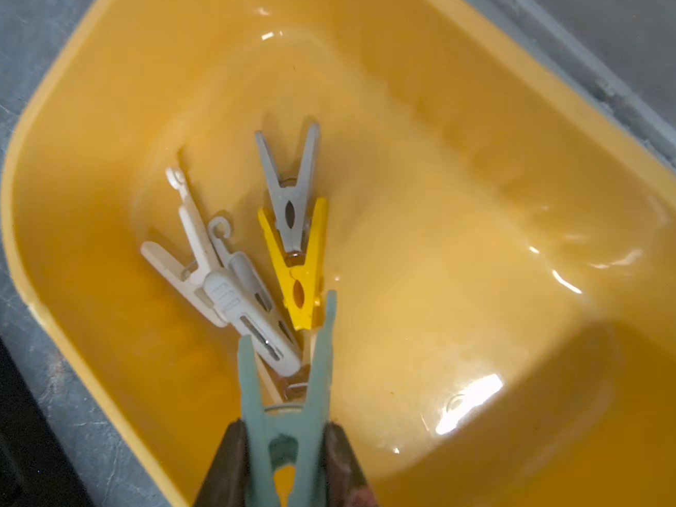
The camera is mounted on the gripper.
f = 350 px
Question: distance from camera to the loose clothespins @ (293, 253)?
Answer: 15.9 cm

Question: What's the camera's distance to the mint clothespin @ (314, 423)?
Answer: 9.5 cm

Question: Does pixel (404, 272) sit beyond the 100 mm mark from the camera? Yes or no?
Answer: Yes

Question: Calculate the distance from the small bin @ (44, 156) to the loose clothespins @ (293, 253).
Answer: 10.9 cm

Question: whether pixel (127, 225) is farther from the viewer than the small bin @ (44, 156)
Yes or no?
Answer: Yes

